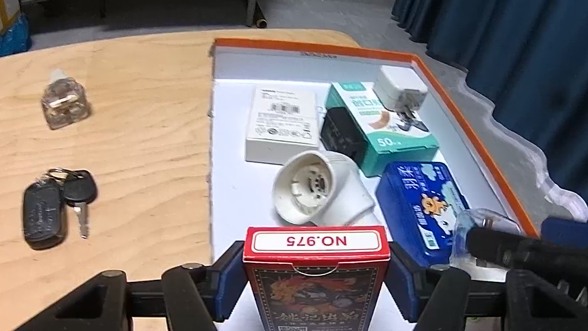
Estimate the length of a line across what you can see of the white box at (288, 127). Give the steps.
Physical span ~ 5.8 cm
Opposite edges: (248, 124), (318, 130)
Span in pixels = sqrt((318 - 248)**2 + (130 - 124)**2) = 70 px
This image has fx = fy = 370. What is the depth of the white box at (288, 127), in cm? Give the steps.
Depth = focal length * physical span / span in pixels = 370 * 5.8 / 70 = 30.7 cm
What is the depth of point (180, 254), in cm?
23.2
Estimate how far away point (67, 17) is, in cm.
118.4
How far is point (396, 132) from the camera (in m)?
0.316
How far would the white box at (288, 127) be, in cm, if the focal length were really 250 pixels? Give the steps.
Depth = focal length * physical span / span in pixels = 250 * 5.8 / 70 = 20.7 cm
